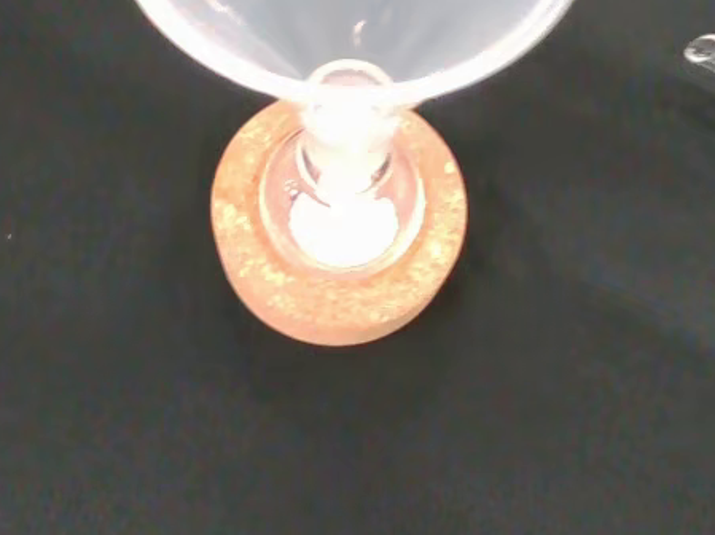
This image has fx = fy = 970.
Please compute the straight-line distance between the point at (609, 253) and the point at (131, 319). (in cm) 16.2 cm.
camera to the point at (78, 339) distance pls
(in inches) 12.3 in.
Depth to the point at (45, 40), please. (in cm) 33.8 cm.
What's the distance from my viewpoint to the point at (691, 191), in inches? 13.4 in.
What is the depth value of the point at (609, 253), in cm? 33.3 cm.
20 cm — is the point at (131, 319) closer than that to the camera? No.
